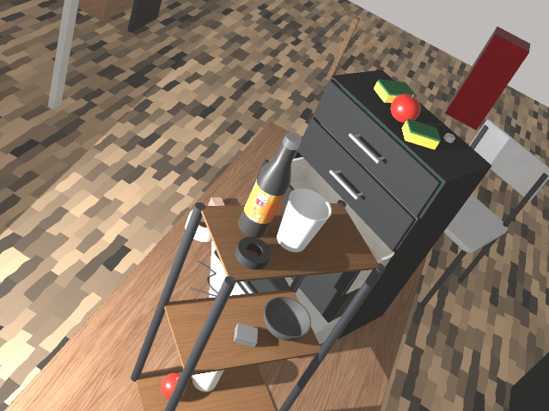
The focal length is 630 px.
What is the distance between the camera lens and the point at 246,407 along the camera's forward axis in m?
1.684

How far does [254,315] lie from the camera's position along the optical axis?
151.2 cm

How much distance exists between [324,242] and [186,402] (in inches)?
24.92

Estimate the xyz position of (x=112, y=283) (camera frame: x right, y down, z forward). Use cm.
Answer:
(-68.4, 33.1, 271.3)

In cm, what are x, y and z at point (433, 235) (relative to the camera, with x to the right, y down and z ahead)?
(46.0, 8.7, 182.0)

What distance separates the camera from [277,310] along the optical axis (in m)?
1.527

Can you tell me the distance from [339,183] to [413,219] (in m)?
0.237

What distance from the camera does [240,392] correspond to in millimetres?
1712

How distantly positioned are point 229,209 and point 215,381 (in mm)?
584

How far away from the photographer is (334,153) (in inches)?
70.64

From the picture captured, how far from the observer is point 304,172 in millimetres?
2015

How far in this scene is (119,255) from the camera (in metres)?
2.837

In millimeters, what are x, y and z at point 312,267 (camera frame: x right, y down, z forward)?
(74, 121, 1239)

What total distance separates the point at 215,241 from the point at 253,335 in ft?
1.105

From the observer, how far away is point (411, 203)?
163.3 cm

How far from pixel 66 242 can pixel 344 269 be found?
184.6 cm

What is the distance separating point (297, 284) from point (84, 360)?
1.890 feet

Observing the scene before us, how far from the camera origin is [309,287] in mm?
1840
